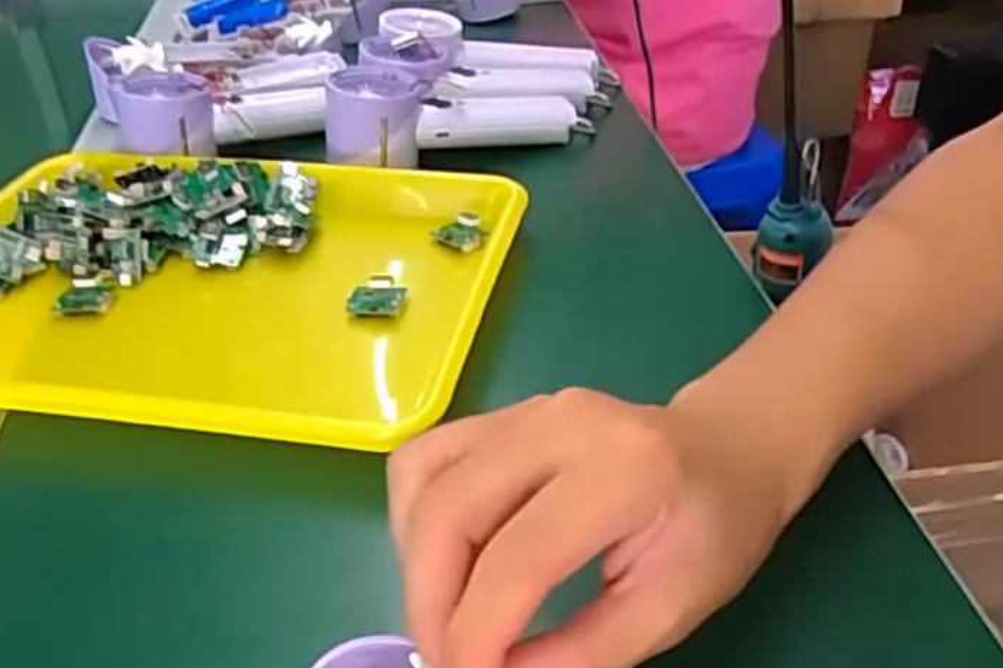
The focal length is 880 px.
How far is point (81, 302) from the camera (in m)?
0.498
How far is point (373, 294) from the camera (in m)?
0.486
